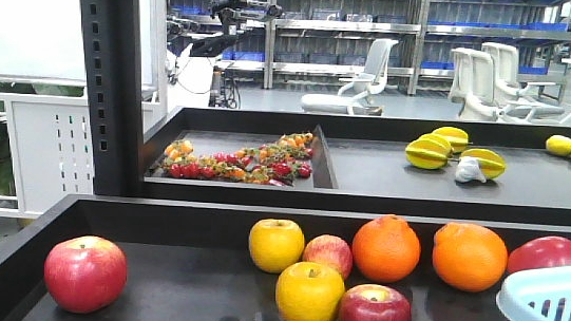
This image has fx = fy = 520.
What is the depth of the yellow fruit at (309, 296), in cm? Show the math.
Real size ≈ 7.6 cm
Edges: (277, 285), (338, 306)
Apparent size = √((338 - 277)² + (306 - 285)²) = 65 px
Distance from the camera = focal length × real size / apparent size = 520 × 7.6 / 65 = 60.8 cm
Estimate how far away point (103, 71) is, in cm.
78.6
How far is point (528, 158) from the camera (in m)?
1.41
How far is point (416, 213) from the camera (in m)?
0.89
